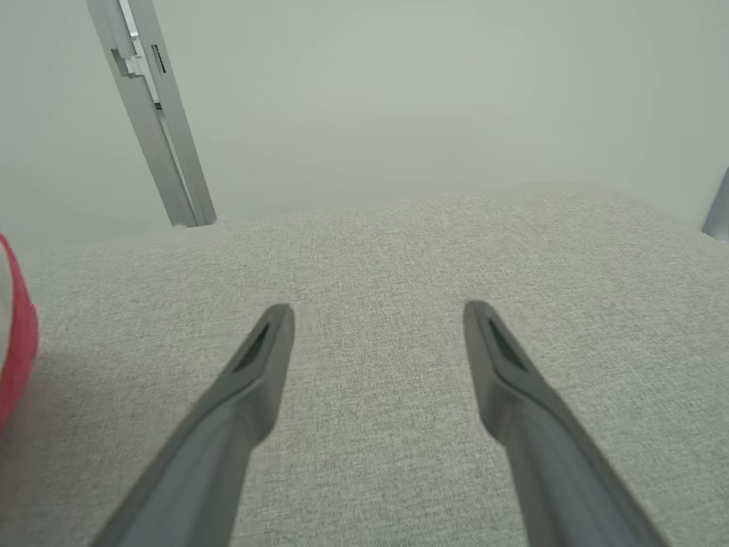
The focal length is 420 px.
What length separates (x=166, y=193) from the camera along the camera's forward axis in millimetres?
669

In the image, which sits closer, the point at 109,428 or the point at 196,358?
the point at 109,428

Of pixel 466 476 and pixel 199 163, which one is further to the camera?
pixel 199 163

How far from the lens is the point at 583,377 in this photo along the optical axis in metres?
0.212

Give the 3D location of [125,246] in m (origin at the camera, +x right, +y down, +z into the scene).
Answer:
(-0.219, -0.025, 0.386)

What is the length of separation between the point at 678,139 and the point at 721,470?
29.16 inches

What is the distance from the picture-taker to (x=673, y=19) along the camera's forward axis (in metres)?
0.615

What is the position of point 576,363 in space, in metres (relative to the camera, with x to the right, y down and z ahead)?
(0.111, 0.047, 0.221)

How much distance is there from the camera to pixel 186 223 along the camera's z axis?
2.295 feet

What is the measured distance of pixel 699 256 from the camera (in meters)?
0.298

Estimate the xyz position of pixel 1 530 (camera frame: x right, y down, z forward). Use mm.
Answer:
(-152, 107, 168)

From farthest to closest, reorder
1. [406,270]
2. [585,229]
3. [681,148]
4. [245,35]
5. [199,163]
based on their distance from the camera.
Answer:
[681,148], [199,163], [245,35], [585,229], [406,270]

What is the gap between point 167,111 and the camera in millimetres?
607

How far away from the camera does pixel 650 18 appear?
612mm

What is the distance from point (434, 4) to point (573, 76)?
24.3cm

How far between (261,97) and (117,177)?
25.6 centimetres

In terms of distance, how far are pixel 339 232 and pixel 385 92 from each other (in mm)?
351

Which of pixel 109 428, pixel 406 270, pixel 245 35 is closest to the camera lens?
pixel 109 428

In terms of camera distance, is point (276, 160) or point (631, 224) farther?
point (276, 160)

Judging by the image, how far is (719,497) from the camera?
16.1 centimetres

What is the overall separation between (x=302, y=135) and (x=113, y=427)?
525 millimetres

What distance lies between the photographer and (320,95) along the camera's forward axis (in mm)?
618

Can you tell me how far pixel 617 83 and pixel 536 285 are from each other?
22.07 inches
